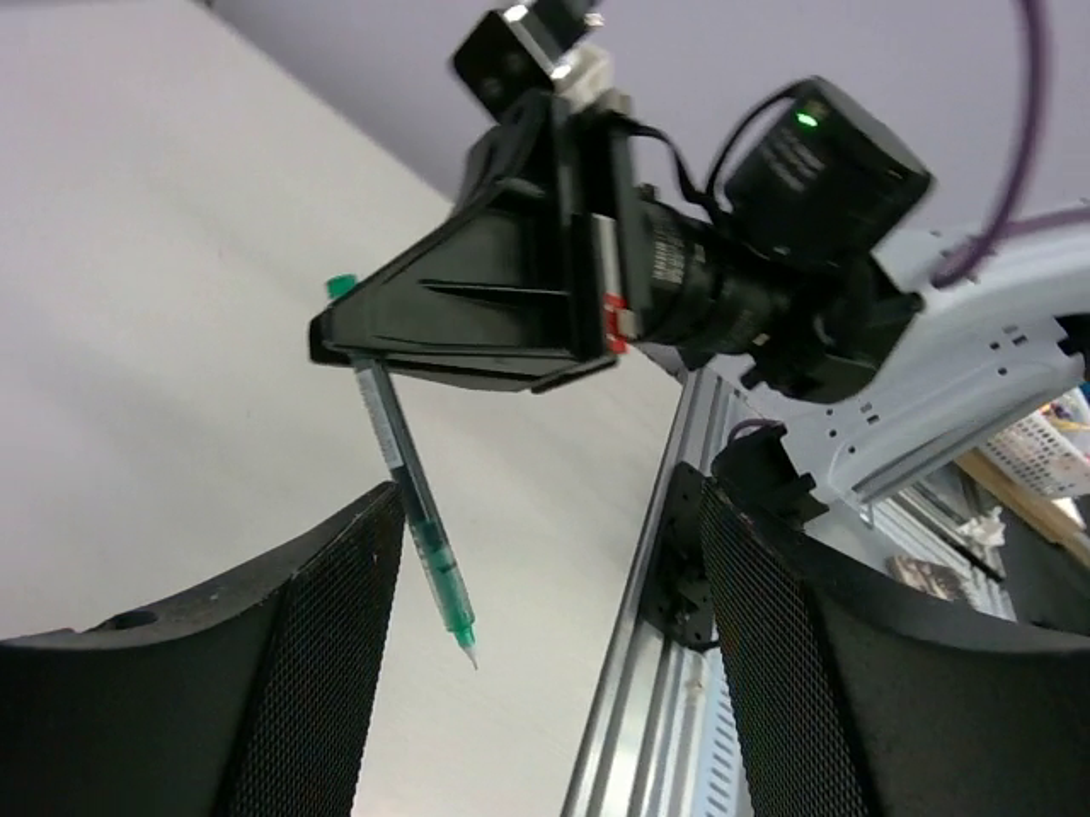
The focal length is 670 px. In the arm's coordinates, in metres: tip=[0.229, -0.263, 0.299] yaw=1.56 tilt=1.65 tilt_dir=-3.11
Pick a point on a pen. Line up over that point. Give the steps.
Pen: pixel (377, 387)
Going straight down, the gripper lands at: (262, 809)
Gap right in the picture ≈ -0.037 m (as if seen from straight overhead; perspective puts the point's pixel right of the landing spot)
Gap up in the picture ≈ 0.050 m
Picture right, in the arm's axes = (cos(yaw), sin(yaw)) = (cos(1.56), sin(1.56)) = (0.011, 1.000)
Picture up, in the arm's axes = (-sin(yaw), cos(yaw)) = (-1.000, 0.011)
Move = gap right × picture right + gap up × picture up = -0.037 × (0.011, 1.000) + 0.050 × (-1.000, 0.011) = (-0.050, -0.036) m
New position = tip + move = (0.229, -0.263) + (-0.050, -0.036) = (0.179, -0.299) m
Length of the move = √((-0.050)² + (-0.036)²) = 0.062 m
Lined up before the move (within 0.02 m)? 0.062 ≥ 0.02, so no
